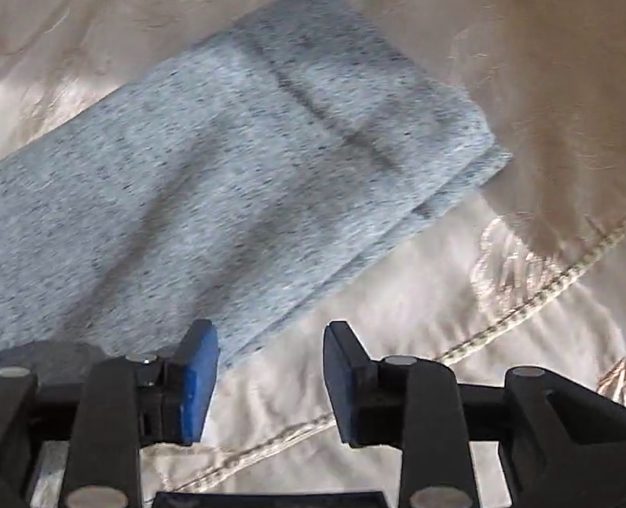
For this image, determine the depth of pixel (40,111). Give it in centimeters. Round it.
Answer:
28
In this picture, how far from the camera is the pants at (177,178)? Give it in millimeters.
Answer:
255
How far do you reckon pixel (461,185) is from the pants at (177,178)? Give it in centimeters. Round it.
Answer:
12
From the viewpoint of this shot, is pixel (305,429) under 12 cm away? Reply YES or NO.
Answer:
NO.
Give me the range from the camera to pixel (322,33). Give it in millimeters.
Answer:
281
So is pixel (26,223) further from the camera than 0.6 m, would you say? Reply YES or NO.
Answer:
NO.
